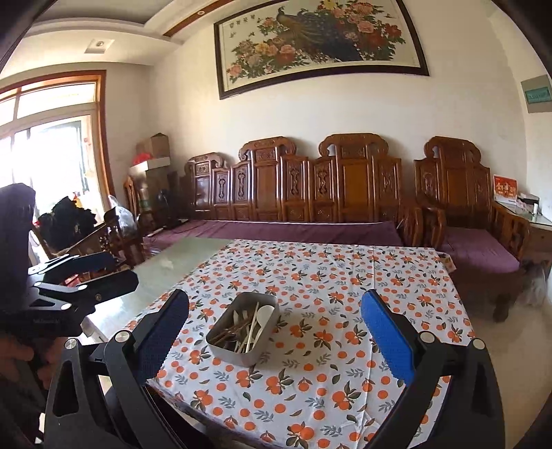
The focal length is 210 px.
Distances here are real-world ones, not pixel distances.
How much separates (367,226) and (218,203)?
132.7cm

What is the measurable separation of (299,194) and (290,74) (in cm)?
101.2

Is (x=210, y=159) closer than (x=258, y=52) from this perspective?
No

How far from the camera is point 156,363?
0.071 metres

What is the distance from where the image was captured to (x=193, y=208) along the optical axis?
2.102m

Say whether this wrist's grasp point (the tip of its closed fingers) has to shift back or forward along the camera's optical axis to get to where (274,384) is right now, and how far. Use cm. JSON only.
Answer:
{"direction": "forward", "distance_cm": 22.2}

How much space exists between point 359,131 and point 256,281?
1.312 m

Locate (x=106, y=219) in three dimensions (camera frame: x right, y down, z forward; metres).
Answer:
(-1.106, -0.092, 1.075)

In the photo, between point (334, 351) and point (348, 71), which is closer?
point (334, 351)

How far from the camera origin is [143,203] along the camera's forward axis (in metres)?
1.919

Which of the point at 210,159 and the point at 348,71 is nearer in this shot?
the point at 348,71

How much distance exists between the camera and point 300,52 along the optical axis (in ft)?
4.077

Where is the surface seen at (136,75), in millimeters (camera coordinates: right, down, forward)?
(-1787, -2023, 1713)

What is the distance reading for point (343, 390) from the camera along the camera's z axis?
1.028 ft

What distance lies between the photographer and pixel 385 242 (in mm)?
1098

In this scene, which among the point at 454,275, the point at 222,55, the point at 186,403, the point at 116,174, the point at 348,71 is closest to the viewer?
the point at 186,403

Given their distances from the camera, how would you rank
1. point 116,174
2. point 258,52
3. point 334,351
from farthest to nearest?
point 116,174 → point 258,52 → point 334,351

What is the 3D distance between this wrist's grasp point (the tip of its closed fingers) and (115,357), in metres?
0.099

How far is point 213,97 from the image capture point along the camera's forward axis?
1.693 meters

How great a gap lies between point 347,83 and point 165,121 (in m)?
1.987

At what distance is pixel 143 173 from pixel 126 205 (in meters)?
0.458

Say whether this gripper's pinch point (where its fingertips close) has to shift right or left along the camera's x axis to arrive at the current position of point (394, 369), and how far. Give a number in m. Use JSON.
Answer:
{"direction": "right", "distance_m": 0.051}

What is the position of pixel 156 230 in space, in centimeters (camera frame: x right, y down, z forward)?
(-113.0, -2.8, 180.7)

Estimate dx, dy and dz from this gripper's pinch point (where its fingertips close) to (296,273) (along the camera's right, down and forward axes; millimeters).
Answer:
(74, 108, 618)

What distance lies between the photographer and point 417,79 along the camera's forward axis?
0.991m

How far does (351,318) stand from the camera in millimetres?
502

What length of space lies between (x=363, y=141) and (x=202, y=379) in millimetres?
1589
